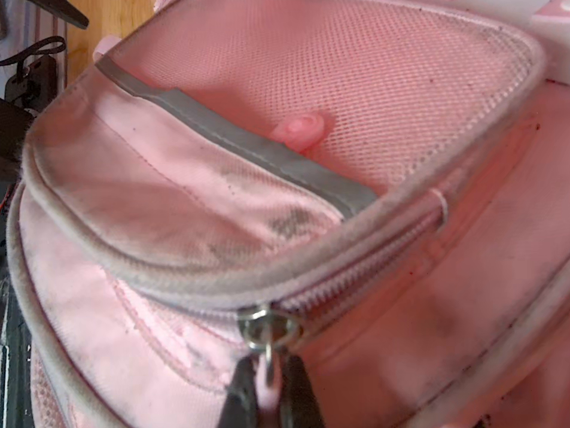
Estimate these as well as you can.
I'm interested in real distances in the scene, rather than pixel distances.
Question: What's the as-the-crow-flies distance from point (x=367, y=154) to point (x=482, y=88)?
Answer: 0.040 m

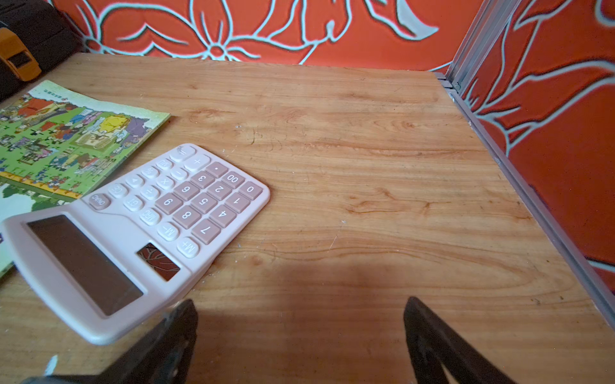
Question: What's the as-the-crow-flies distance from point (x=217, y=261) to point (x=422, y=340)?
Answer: 0.146 m

